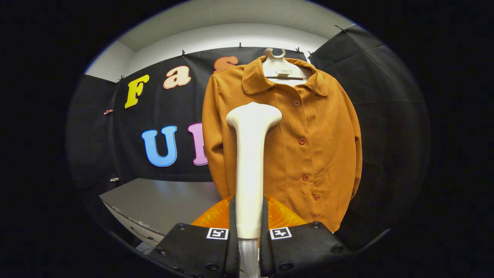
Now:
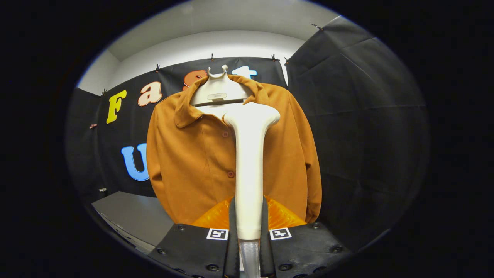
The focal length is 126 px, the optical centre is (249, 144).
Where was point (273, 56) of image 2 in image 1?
[297, 49]
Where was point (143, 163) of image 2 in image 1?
[168, 146]
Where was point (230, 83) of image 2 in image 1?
[289, 64]
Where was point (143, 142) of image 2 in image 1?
[170, 124]
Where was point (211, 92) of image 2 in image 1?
[277, 68]
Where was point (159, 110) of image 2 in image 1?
[218, 79]
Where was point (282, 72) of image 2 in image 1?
hidden
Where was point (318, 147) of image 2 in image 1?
hidden
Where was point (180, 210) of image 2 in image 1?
hidden
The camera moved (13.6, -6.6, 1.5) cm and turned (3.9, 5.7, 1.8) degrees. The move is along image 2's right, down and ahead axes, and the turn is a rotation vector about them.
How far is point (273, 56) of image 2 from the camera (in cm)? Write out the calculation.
In image 1: (297, 49)
Lens distortion: too large to triangulate
Depth by eye ≈ 97.4 cm
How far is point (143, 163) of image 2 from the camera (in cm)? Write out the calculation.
In image 1: (168, 146)
Lens distortion: too large to triangulate
Depth by eye ≈ 67.1 cm
